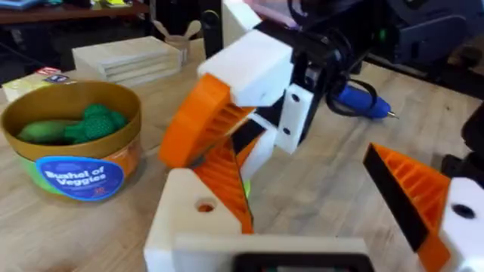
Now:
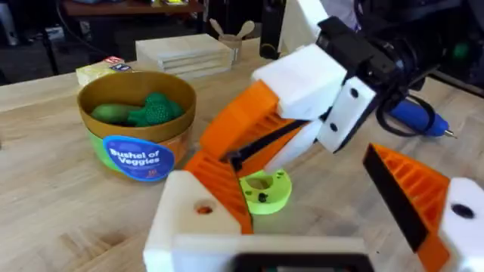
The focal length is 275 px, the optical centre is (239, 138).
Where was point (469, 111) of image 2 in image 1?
[407, 92]
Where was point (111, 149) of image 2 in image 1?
[47, 172]
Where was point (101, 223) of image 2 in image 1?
[45, 254]
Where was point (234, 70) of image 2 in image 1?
[184, 71]
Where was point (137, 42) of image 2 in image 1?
[74, 50]
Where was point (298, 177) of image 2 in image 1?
[256, 175]
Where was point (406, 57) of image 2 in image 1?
[340, 44]
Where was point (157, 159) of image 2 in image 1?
[103, 176]
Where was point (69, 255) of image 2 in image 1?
out of view
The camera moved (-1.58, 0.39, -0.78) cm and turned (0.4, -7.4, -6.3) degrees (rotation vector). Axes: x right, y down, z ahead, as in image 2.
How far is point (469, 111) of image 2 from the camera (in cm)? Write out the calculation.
Same point in image 1: (407, 92)
Lens distortion: small
Corrected for the turn = (407, 92) rotated by (-0.4, 7.4, 6.3) degrees = (465, 112)
Shift in x = 465 - 469 = -4 px, too small to triangulate
Estimated depth ≈ 67.6 cm
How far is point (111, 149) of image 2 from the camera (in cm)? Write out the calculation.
Same point in image 1: (47, 172)
Lens distortion: small
Corrected for the turn = (47, 172) rotated by (-0.4, 7.4, 6.3) degrees = (93, 153)
Shift in x = 93 - 111 = -18 px
Pixels from centre = 93 - 239 = -146 px
Depth = (focal length × move right - pixels from centre × move ahead) / shift = (275 × (-1.58) - (-146) × (-0.78)) / (-18) = (-434.5 - 113.88) / (-18) = -548.38 / (-18) = 30.5 cm
